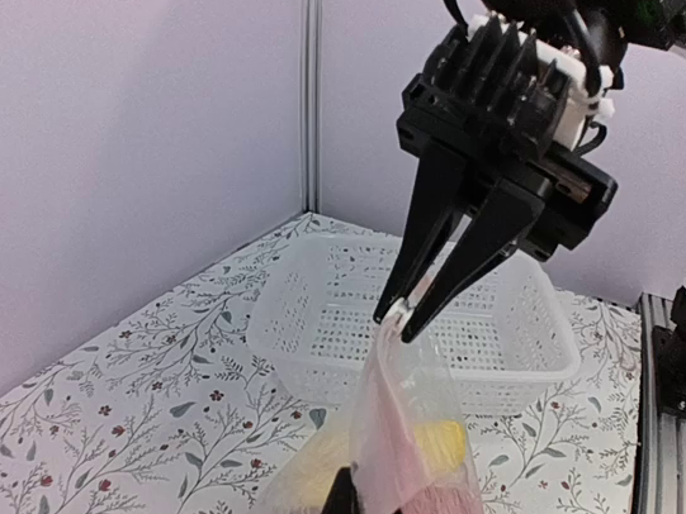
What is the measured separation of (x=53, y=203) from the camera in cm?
46.9

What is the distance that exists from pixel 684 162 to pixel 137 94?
859 millimetres

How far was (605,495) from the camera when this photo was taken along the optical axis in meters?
0.344

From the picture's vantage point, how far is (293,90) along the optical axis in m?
0.829

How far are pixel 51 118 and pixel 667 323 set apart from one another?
0.971m

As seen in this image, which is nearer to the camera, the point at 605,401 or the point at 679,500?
the point at 679,500

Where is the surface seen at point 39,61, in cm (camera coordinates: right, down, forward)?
(-36.2, -23.3, 39.3)

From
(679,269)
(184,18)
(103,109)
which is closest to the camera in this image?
(103,109)

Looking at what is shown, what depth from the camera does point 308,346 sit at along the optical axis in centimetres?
55.9

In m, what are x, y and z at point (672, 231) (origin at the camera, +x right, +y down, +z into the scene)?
(0.579, -0.049, 0.607)

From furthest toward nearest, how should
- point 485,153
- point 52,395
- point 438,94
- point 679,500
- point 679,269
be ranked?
1. point 679,269
2. point 52,395
3. point 679,500
4. point 485,153
5. point 438,94

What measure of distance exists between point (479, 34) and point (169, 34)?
23.53 inches

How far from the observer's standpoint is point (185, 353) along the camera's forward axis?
0.539 m

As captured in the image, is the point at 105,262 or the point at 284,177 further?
the point at 284,177

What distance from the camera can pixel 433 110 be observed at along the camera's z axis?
0.173 metres

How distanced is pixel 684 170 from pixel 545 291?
377mm

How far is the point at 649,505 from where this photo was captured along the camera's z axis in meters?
0.321

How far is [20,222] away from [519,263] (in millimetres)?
663

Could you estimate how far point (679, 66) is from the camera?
1.627ft

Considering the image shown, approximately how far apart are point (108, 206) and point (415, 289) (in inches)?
20.29

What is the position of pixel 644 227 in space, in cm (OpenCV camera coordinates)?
(53.1, -5.5, 63.4)

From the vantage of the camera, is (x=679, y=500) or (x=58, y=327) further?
(x=58, y=327)

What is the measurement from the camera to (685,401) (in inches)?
16.82
